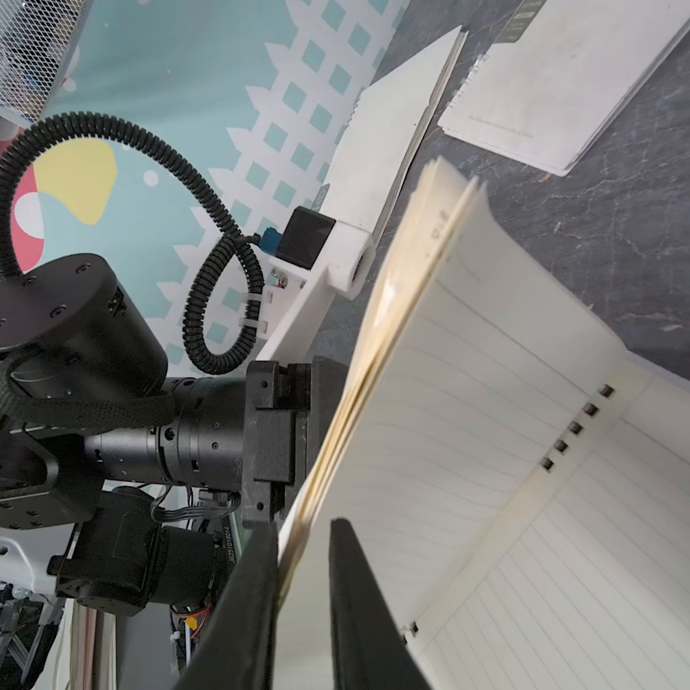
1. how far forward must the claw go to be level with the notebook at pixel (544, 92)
About 8.7 inches, forward only.
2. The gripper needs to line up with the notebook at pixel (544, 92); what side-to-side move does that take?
About 5.9 inches to the right.
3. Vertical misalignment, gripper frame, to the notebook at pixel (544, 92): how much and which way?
Roughly 4.2 inches up.
